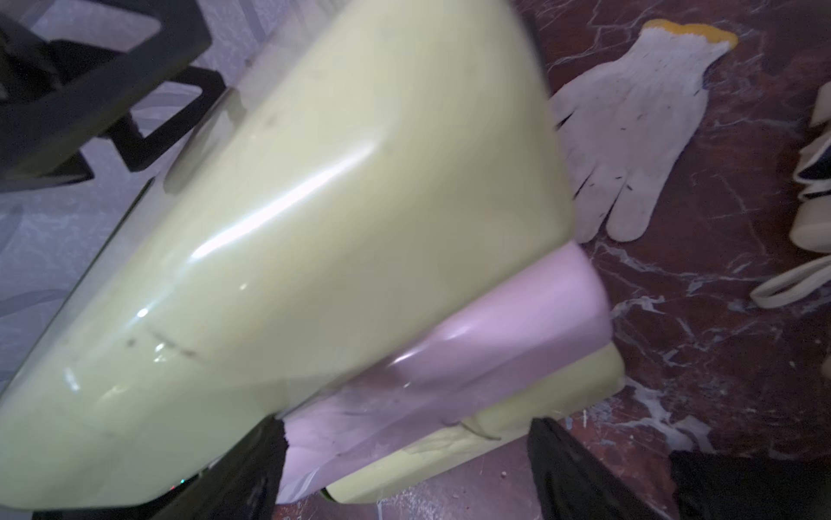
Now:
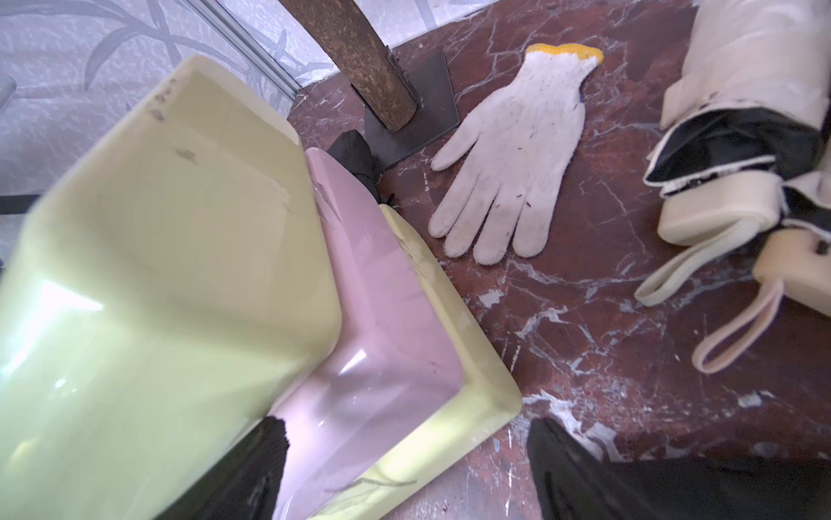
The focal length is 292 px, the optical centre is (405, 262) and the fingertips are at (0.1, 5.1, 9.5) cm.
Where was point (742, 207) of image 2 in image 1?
out of view
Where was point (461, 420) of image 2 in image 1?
[564, 387]
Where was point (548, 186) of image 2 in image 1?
[655, 171]
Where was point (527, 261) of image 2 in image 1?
[621, 246]
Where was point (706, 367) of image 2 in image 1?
out of view
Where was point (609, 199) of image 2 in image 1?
[726, 194]
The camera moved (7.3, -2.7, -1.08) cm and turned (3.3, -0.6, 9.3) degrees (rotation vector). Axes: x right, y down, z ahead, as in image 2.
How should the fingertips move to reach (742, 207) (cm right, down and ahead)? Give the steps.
Same point in image 1: out of view, so can't triangulate
Estimated depth ≈ 15.3 cm
Right of the camera ≈ 17.7 cm
Down from the camera ≈ -2.7 cm
Offset = (right, down, depth) - fingertips = (17.7, -2.7, 15.3) - (0.1, 5.1, 9.5) = (17.6, -7.8, 5.8) cm
Between the fingers? no
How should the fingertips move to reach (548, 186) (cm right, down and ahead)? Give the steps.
Same point in image 1: (655, 171)
Lens distortion: small
With the camera's turn undone = (655, 171) rotated by (-3.3, 0.6, -9.3) degrees = (639, 150)
Parallax in x = 639 - 548 = 91 px
Pixels from centre = 639 - 405 = 234 px
Depth = (focal length * move right - pixels from centre * move ahead) / parallax = (292 * 7.3 - 234 * (-1.08)) / 91 = (2131.6 - (-252.72)) / 91 = 2384.32 / 91 = 26.2 cm
Right of the camera ≈ 12.8 cm
Down from the camera ≈ -6.4 cm
Offset = (right, down, depth) - fingertips = (12.8, -6.4, 26.2) - (0.1, 5.1, 9.5) = (12.7, -11.5, 16.7) cm
Between the fingers? no
